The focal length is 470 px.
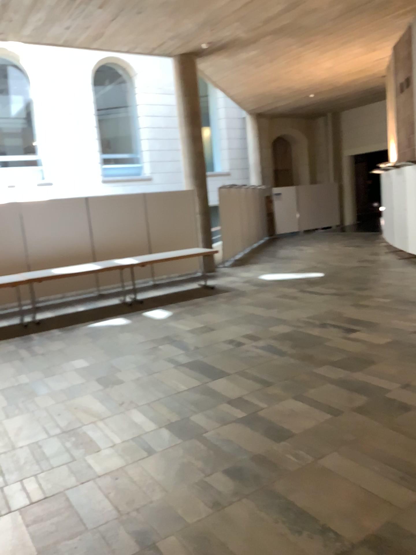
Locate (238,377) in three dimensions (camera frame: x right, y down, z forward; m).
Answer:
(0.28, 0.96, 4.21)

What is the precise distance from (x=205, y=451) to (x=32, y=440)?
1324 millimetres

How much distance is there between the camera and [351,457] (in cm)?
276

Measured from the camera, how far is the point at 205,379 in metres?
4.24

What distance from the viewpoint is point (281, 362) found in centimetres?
448

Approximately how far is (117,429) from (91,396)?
744 millimetres

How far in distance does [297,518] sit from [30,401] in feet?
8.80

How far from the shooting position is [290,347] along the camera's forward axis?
16.1 ft

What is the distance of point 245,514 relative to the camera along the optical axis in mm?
2352

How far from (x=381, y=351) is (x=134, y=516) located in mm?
2951

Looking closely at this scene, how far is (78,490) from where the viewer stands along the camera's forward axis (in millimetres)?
2707

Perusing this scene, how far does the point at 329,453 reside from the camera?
9.28 ft

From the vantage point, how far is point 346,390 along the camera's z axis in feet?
12.1

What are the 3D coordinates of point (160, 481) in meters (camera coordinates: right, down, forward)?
(-0.27, 1.22, 2.70)

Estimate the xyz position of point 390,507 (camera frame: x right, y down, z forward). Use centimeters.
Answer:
(90, 116, 230)

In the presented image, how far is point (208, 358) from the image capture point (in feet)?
15.9
